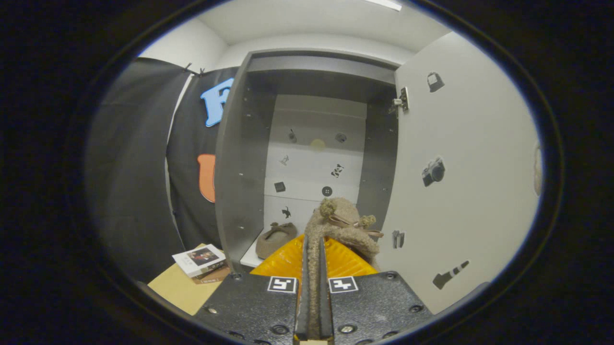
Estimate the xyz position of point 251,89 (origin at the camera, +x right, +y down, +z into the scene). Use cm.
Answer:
(-15.2, -25.8, 31.6)

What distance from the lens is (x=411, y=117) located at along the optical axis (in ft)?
0.764

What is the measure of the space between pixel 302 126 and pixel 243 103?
28.5 cm

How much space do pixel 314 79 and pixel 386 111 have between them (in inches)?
8.79

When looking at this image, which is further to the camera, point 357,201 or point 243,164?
point 357,201

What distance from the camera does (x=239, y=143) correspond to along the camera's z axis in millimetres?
330

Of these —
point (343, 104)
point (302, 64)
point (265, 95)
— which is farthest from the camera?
point (343, 104)

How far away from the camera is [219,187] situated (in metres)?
0.273

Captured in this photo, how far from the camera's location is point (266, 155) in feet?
1.819

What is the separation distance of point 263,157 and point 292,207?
0.236 m

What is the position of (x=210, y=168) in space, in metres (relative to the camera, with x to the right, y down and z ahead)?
(-0.549, -0.065, 0.735)

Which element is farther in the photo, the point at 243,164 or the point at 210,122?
the point at 210,122

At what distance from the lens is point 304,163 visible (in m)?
0.565

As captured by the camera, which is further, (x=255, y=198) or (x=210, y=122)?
(x=210, y=122)

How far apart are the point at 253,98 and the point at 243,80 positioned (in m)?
0.080

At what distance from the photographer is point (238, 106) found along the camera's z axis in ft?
0.931

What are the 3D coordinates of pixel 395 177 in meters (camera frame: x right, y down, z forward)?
(0.177, -0.003, 0.297)

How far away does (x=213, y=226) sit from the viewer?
756 mm

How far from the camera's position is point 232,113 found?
0.269m

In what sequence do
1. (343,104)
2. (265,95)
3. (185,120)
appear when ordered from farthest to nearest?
(185,120) > (343,104) > (265,95)

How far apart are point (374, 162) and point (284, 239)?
36.6 cm

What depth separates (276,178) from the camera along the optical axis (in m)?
0.569

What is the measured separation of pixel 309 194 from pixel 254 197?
0.659 feet
